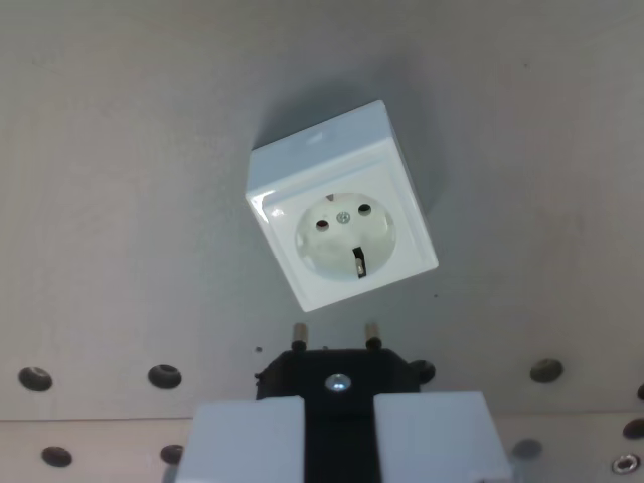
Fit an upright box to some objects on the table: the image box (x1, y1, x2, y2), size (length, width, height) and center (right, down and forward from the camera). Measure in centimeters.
white power socket: [246, 101, 438, 311], [6.0, 5.9, 5.3], [0.8, -1.7, 25.5] cm

